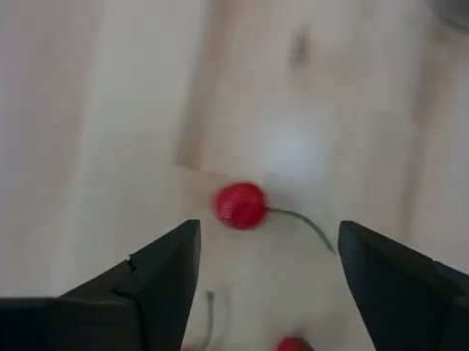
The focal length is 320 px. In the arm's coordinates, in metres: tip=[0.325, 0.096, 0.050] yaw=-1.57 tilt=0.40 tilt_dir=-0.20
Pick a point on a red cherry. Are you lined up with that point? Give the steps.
Red cherry: pixel (242, 204)
Going straight down, the gripper lands at: (260, 225)
Error right in the image ≈ -0.008 m
Error up in the image ≈ 0.010 m
Image right, in the arm's axes = (cos(yaw), sin(yaw)) = (cos(-1.57), sin(-1.57)) = (0.001, -1.000)
Image up, in the arm's axes = (-sin(yaw), cos(yaw)) = (1.000, 0.001)
Move = error right × image right + error up × image up = -0.008 × (0.001, -1.000) + 0.010 × (1.000, 0.001) = (0.010, 0.008) m
Goal = tip + move = (0.325, 0.096) + (0.010, 0.008) = (0.335, 0.104) m
Length of the move = √(0.010² + 0.008²) = 0.013 m
Lined up (within 0.02 m)? 0.013 < 0.02, so yes
